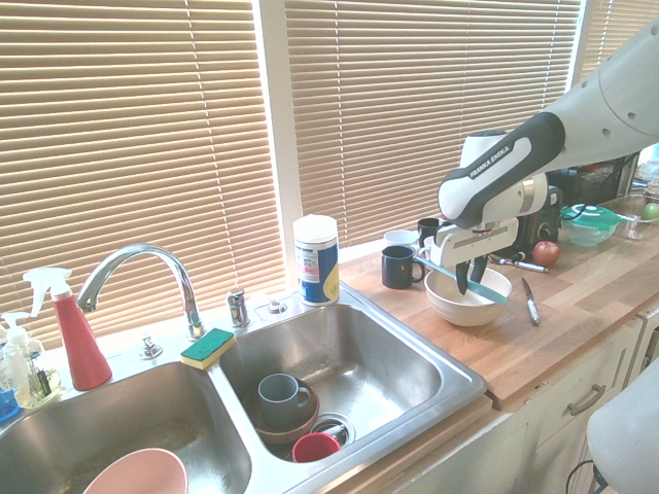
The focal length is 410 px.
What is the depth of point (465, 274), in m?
0.852
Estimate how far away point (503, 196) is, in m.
0.633
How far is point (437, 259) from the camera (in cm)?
79.7
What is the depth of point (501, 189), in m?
0.564
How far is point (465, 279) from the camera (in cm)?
85.9
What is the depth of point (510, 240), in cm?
85.1
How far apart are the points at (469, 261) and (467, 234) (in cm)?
7.5
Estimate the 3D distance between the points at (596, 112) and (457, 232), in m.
0.360
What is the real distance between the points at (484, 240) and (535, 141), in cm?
35.2
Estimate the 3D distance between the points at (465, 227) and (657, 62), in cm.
32.2
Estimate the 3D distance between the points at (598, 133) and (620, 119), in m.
0.025
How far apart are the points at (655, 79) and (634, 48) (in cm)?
4.1
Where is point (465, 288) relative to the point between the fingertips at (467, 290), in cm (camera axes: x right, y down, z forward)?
-1.3, -0.7, -2.4
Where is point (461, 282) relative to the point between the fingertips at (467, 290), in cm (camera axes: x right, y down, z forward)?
-2.3, -2.1, -2.9
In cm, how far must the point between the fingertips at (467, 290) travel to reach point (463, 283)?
4.4
